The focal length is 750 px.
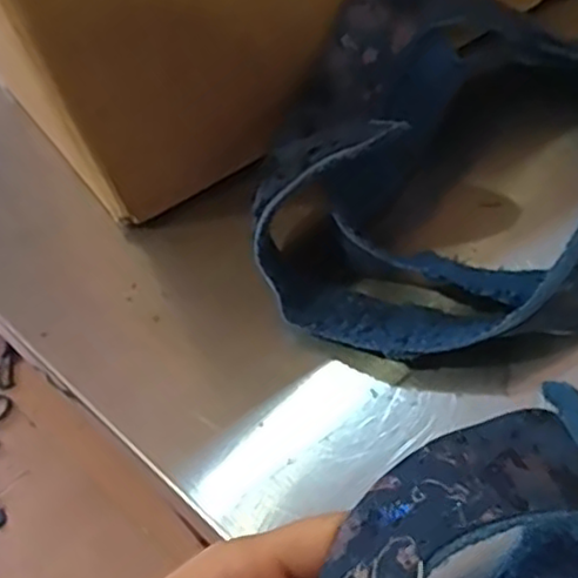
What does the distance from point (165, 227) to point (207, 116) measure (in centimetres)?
5.9

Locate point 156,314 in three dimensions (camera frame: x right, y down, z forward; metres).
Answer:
(-0.060, 0.014, 0.370)

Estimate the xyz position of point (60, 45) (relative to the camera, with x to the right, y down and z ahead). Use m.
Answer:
(-0.089, -0.094, 0.344)

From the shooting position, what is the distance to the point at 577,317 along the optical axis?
311 millimetres

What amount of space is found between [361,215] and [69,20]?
147mm

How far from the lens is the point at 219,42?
1.236 feet

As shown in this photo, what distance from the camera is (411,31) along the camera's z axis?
375 mm

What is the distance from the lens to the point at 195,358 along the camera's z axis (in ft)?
1.17

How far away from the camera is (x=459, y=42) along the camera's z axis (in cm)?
38.8

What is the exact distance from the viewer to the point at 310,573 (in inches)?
8.12

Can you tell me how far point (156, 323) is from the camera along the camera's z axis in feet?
1.21

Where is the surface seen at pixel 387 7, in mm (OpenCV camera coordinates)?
(48, -128, 378)

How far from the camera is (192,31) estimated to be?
36.8 centimetres

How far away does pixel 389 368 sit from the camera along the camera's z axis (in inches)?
12.72
